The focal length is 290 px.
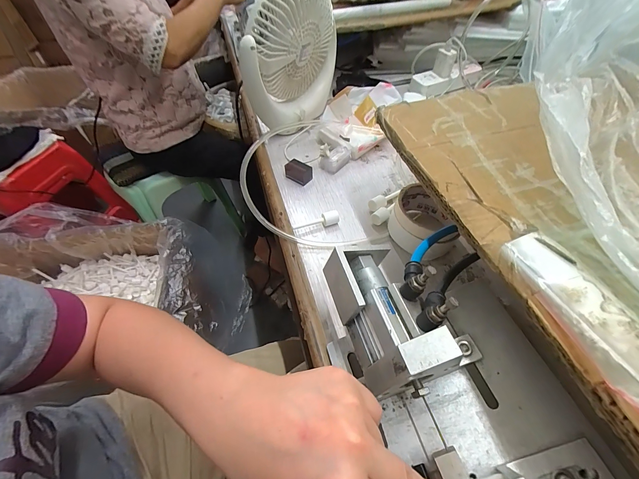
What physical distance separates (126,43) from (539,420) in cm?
85.2

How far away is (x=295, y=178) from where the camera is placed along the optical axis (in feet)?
1.512

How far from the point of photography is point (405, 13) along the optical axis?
1.964 feet

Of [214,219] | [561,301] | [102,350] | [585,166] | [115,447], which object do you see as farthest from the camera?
[214,219]

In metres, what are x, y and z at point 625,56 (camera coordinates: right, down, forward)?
(0.294, -0.177, 0.275)

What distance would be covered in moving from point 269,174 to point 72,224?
2.236 feet

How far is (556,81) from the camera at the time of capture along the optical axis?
227 mm

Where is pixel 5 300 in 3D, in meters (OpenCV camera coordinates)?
(-0.222, 0.043, 0.203)

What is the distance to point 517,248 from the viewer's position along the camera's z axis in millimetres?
183

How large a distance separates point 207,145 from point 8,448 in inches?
33.06

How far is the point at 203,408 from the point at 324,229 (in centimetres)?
26.9

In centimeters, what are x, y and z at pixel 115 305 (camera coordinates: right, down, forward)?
(-19.8, 6.4, 27.8)

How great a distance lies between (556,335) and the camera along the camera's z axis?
157 millimetres

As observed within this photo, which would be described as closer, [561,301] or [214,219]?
[561,301]

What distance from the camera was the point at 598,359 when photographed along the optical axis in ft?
0.454

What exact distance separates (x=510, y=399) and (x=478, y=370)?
26 millimetres

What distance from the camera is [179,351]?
219mm

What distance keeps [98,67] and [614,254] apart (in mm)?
950

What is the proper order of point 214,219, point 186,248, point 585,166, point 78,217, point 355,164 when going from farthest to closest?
1. point 214,219
2. point 78,217
3. point 186,248
4. point 355,164
5. point 585,166

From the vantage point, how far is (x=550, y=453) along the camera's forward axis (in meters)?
0.190

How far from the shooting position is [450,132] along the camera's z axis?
29.0cm

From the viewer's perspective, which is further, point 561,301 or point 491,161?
point 491,161
